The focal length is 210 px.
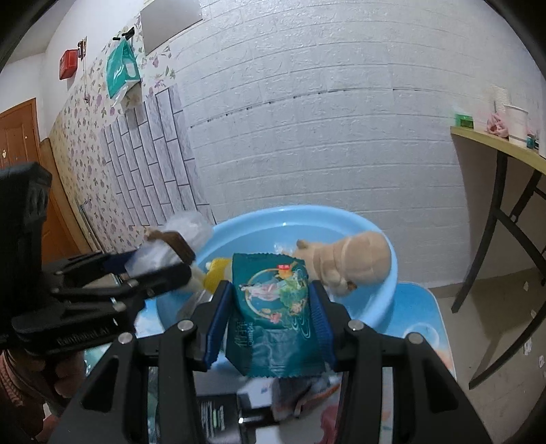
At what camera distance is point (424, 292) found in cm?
22.0

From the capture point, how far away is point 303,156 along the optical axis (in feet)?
1.988

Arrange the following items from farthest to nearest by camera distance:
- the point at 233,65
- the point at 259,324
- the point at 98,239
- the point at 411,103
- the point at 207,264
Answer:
the point at 98,239, the point at 233,65, the point at 411,103, the point at 207,264, the point at 259,324

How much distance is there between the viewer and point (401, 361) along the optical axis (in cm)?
5.6

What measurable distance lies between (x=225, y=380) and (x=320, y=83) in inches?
26.52

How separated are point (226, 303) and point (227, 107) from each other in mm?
658

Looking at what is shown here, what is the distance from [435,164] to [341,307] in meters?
0.664

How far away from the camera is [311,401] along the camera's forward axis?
0.132 meters

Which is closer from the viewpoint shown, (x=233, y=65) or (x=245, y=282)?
(x=245, y=282)

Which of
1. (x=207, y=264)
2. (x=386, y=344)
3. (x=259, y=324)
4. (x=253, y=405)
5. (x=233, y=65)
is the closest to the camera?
(x=386, y=344)

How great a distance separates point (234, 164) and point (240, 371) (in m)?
0.671

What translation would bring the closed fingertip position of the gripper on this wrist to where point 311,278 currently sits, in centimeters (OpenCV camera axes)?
(3.4, 0.6, 4.8)

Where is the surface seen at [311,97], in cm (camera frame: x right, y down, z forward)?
(11.7, -38.0, 50.4)

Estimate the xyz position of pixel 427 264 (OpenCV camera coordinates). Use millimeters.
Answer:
(621, 134, 655)

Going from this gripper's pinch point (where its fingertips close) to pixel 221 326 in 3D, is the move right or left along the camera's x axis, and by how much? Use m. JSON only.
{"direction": "left", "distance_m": 0.023}

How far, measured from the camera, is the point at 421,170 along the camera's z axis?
1.659 ft

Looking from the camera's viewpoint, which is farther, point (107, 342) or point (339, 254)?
point (339, 254)

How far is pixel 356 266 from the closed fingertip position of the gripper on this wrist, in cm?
6.6

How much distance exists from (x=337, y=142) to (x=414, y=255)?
1.652 ft

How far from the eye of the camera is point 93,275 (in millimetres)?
128

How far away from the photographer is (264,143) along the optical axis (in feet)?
2.022

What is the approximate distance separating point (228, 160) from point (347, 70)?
48.3 centimetres

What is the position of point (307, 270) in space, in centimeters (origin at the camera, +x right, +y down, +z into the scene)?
(3.2, 3.5, 18.0)

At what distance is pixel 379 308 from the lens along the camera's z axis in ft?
0.409

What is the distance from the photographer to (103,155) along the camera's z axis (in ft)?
2.707

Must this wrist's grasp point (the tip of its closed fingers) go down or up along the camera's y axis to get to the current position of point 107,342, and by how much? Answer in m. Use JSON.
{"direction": "down", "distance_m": 0.021}

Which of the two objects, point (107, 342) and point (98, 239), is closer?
point (107, 342)
